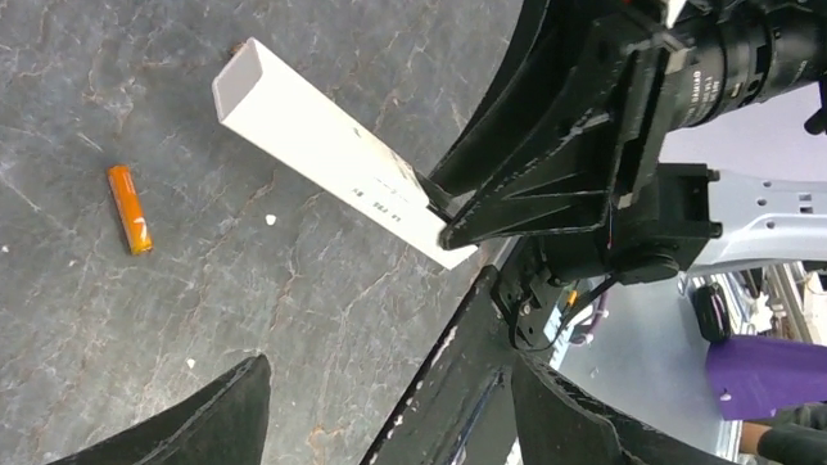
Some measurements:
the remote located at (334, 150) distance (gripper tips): 0.107 m
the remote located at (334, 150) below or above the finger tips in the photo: above
